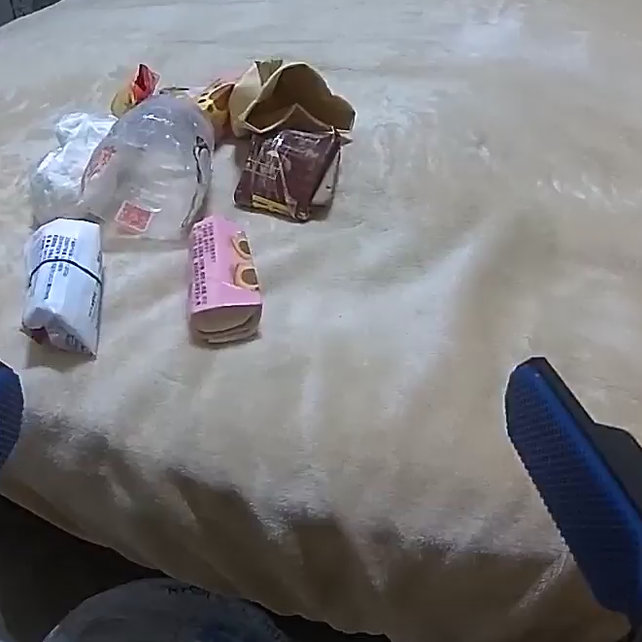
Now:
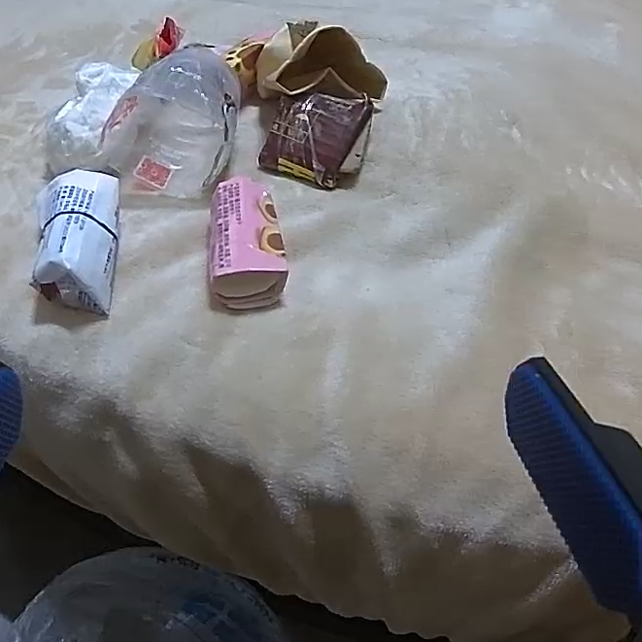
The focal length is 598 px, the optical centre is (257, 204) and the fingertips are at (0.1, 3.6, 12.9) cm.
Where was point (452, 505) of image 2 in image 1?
[430, 518]
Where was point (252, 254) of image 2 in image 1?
[227, 290]
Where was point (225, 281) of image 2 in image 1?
[203, 317]
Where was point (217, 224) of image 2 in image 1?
[193, 263]
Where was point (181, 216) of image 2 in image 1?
[161, 257]
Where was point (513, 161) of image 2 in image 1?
[480, 181]
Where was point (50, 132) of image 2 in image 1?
[34, 183]
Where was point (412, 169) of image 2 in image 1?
[380, 197]
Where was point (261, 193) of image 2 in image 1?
[235, 231]
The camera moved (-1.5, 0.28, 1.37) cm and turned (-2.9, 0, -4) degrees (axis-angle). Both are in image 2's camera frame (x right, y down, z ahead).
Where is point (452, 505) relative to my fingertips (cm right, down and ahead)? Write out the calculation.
Match in image 1: (430, 518)
Lens distortion: too large to triangulate
Depth ≈ 20.4 cm
Right of the camera ≈ 7.6 cm
Down from the camera ≈ 11.8 cm
From the fingertips = (right, down, depth) - fingertips = (7.6, 11.8, 20.4) - (0.1, 3.6, 12.9) = (7.5, 8.2, 7.5) cm
Between the fingers? no
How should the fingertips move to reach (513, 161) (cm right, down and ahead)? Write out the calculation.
Match in image 1: (480, 181)
Lens distortion: too large to triangulate
Depth ≈ 33.2 cm
Right of the camera ≈ 15.2 cm
Down from the camera ≈ -2.5 cm
From the fingertips = (right, down, depth) - fingertips = (15.2, -2.5, 33.2) - (0.1, 3.6, 12.9) = (15.1, -6.1, 20.3) cm
Between the fingers? no
